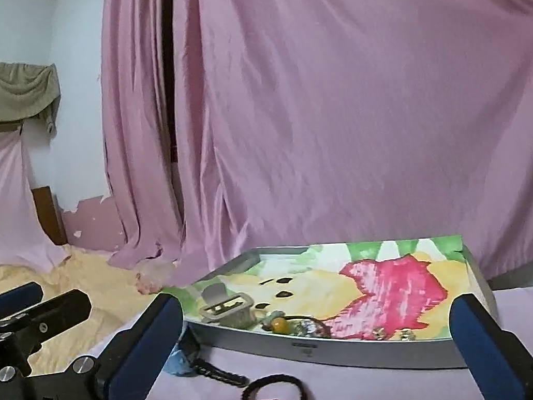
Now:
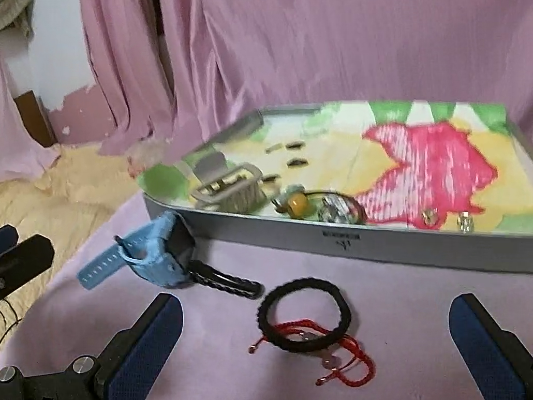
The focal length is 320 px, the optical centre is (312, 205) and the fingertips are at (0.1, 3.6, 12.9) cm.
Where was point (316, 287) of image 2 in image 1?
[286, 381]
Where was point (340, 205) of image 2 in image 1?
[311, 326]
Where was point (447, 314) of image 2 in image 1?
out of view
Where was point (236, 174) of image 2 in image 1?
[234, 300]
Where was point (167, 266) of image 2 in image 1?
[179, 359]
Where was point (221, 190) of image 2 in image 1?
[222, 311]
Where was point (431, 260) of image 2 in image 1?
[376, 363]
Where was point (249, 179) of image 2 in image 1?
[244, 305]
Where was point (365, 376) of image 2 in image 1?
out of view
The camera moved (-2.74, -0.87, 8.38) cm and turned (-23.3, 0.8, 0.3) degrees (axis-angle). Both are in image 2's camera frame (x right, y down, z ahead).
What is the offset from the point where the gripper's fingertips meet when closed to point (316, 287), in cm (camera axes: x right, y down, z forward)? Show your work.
Match in image 1: (286, 381)
Lens distortion: too large to triangulate
Depth by eye: about 19.1 cm
Right of the camera = (x - centre x) * depth / focal length = (316 - 312) * 19.1 / 320 = 0.2 cm
Down from the camera = (y - centre y) * depth / focal length = (287 - 205) * 19.1 / 320 = 4.9 cm
From the fingertips = (right, down, depth) - fingertips = (0.2, 4.9, 19.1) - (0.1, 3.6, 12.9) = (0.1, 1.3, 6.2) cm
Is that point where the fingertips would close? no
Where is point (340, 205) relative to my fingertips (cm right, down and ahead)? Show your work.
Match in image 1: (311, 326)
Lens distortion: small
Without the rotation = (311, 326) rotated by (23.3, -0.8, -0.3) degrees = (307, 191)
Parallax in x = 307 - 340 = -33 px
Pixels from centre = 307 - 312 = -5 px
Depth = (focal length * move right - pixels from centre * move ahead) / parallax = (320 * (-2.74) - (-5) * 8.38) / (-33) = (-876.8 - (-41.9)) / (-33) = -834.9 / (-33) = 25.3 cm
Right of the camera = (x - centre x) * depth / focal length = (340 - 312) * 25.3 / 320 = 2.2 cm
Down from the camera = (y - centre y) * depth / focal length = (205 - 205) * 25.3 / 320 = 0.0 cm
From the fingertips = (right, down, depth) - fingertips = (2.2, 0.0, 25.3) - (0.1, 3.6, 12.9) = (2.1, -3.6, 12.4) cm
Is that point where the fingertips would close? no
